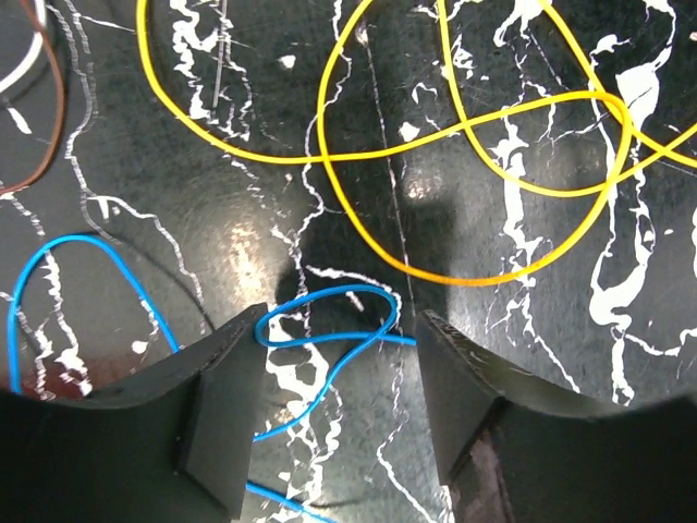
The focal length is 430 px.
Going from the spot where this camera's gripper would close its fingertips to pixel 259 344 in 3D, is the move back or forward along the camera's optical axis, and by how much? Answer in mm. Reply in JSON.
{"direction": "back", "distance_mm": 19}

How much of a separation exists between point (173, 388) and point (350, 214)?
93 mm

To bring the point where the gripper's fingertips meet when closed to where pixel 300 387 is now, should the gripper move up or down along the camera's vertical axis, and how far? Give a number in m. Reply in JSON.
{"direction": "down", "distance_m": 0.031}

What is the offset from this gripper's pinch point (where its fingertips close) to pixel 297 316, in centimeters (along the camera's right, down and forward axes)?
(-1.9, 0.1, 1.8)

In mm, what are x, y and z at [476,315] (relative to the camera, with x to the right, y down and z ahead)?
(49, 19, 164)

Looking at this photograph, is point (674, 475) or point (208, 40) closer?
point (674, 475)

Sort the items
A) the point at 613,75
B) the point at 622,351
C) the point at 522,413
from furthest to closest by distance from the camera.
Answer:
the point at 622,351 > the point at 613,75 > the point at 522,413

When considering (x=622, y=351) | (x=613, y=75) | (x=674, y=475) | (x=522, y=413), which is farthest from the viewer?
(x=622, y=351)

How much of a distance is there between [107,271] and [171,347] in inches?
1.53

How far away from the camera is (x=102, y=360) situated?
0.573 ft

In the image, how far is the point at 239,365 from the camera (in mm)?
105

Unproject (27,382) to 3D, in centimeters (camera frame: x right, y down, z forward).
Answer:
(-13.7, 5.0, 17.8)

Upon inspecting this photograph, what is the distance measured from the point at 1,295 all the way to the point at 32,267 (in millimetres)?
19

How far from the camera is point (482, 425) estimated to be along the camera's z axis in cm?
8.0

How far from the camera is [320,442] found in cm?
17.9

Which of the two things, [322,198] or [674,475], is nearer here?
[674,475]

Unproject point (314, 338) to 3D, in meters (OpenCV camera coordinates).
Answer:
(-0.014, 0.029, 0.168)

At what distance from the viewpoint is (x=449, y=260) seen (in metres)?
0.16

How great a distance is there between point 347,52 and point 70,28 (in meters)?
0.10

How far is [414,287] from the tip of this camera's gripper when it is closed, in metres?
0.03

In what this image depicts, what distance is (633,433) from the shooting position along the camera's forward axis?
0.04m

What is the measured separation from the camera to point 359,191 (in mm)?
156

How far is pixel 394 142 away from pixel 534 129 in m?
0.05

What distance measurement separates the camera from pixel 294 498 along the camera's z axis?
0.19m

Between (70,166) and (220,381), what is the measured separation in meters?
0.12

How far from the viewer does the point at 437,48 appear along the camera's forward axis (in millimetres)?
144

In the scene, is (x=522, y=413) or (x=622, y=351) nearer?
(x=522, y=413)
